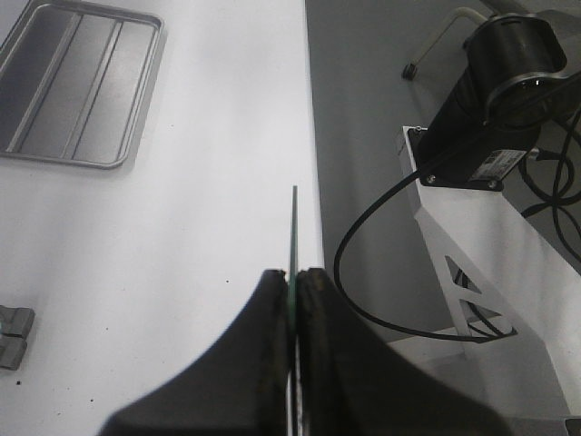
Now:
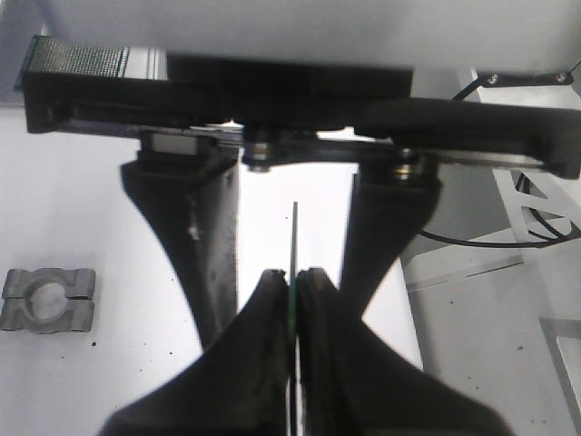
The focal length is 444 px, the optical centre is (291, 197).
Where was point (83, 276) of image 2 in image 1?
[22, 315]
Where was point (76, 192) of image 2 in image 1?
[34, 236]
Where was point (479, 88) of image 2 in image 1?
[418, 182]
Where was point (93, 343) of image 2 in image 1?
[18, 382]
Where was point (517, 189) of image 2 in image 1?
[456, 283]
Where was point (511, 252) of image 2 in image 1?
[457, 347]
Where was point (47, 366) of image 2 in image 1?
out of view
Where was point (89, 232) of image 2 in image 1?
[37, 274]
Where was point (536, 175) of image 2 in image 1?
[471, 270]
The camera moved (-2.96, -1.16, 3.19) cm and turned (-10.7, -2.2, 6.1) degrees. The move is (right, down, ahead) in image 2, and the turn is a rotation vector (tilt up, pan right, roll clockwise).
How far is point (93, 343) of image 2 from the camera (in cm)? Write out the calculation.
In image 1: (18, 382)
Lens distortion: small
Corrected for the turn = (18, 382) rotated by (10.7, 2.2, -6.1) degrees = (72, 312)
Parallax in y = 312 - 343 = -31 px
Pixels from centre = 312 - 197 = 115 px
Depth = (focal length × move down - pixels from centre × move ahead) / parallax = (444 × (-1.16) - 115 × 3.19) / (-31) = (-515.04 - 366.85) / (-31) = -881.89 / (-31) = 28.4 cm
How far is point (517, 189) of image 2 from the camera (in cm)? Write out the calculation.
In image 1: (456, 283)
Lens distortion: small
Corrected for the turn = (456, 283) rotated by (10.7, 2.2, -6.1) degrees = (477, 181)
Parallax in x = 477 - 517 = -40 px
Pixels from centre = 477 - 291 = 186 px
Depth = (focal length × move right - pixels from centre × move ahead) / parallax = (444 × (-2.96) - 186 × 3.19) / (-40) = (-1314.24 - 593.34) / (-40) = -1907.58 / (-40) = 47.7 cm
